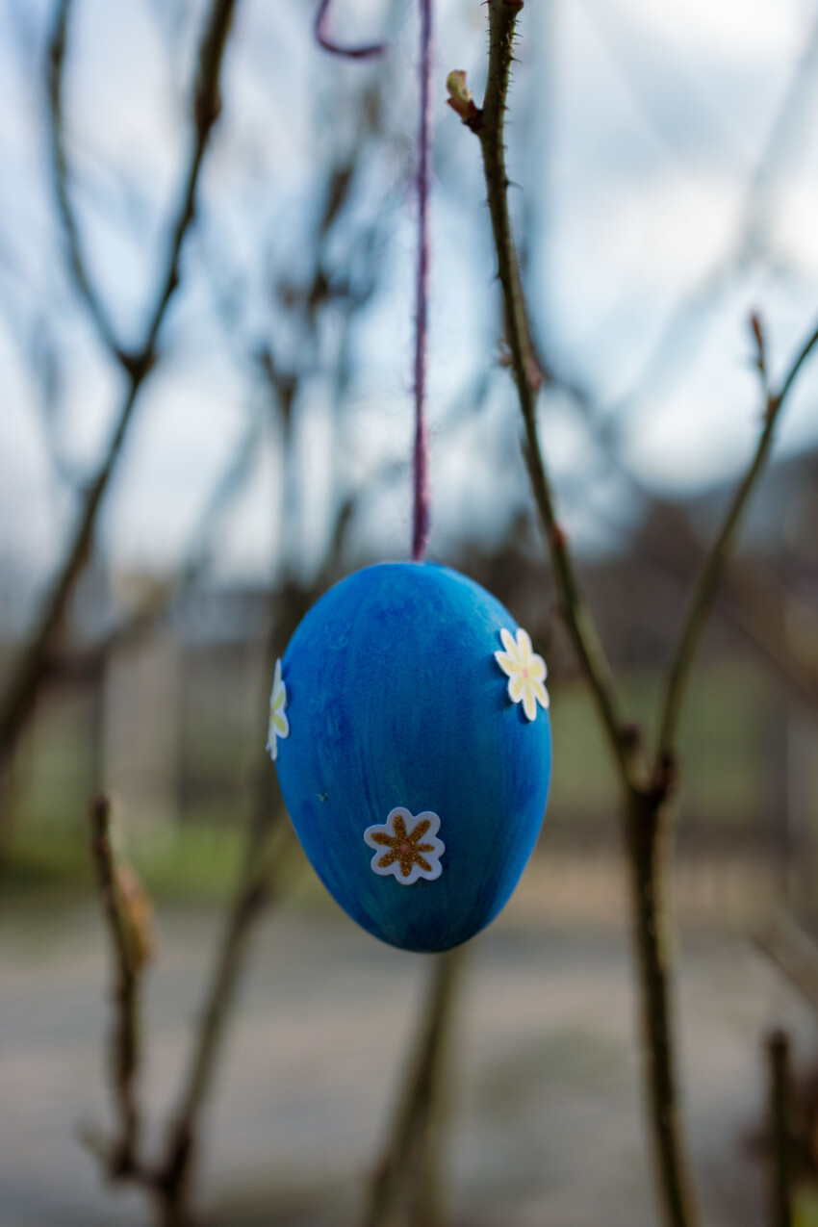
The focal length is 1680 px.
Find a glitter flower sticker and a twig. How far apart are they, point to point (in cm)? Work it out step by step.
Glitter flower sticker: pixel (523, 672), depth ≈ 26.5 cm
Twig: pixel (588, 636), depth ≈ 27.8 cm
Gap in the image plane ≈ 1.3 cm
Depth gap = 27.8 - 26.5 = 1.3 cm
Distance = sqrt(gap in the image plane^2 + depth gap^2) = sqrt(1.3^2 + 1.3^2) = 1.8 cm
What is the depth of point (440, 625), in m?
0.26
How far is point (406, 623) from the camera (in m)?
0.26
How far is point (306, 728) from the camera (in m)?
0.26
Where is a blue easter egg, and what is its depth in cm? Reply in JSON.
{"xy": [412, 751], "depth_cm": 25.2}
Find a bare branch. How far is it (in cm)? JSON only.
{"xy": [120, 991], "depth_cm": 30.6}
